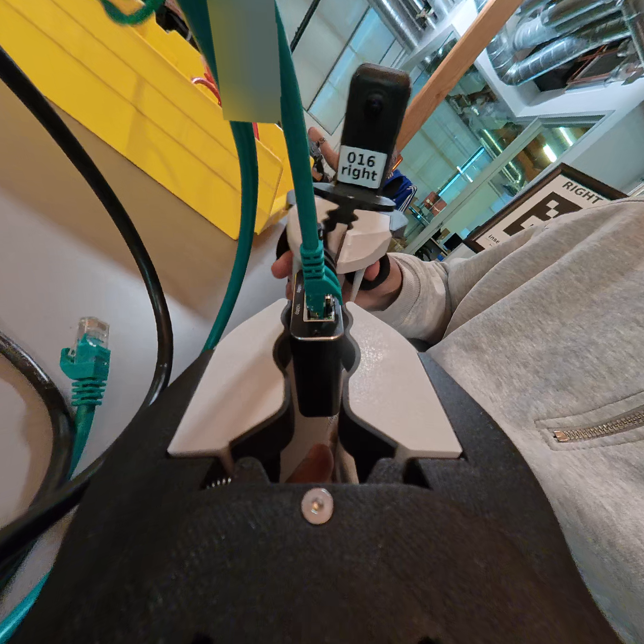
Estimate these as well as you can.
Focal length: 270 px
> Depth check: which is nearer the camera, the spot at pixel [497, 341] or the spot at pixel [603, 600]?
Should be the spot at pixel [603, 600].
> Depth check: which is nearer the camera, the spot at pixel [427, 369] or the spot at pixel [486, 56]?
Should be the spot at pixel [427, 369].
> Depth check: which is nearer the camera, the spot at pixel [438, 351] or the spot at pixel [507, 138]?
Should be the spot at pixel [438, 351].
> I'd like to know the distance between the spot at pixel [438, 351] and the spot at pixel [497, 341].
roughly 0.058 meters
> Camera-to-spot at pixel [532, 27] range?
The spot at pixel [532, 27] sits about 2.519 meters away.
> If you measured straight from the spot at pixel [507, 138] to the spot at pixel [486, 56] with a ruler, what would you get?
My estimate is 1.364 meters.
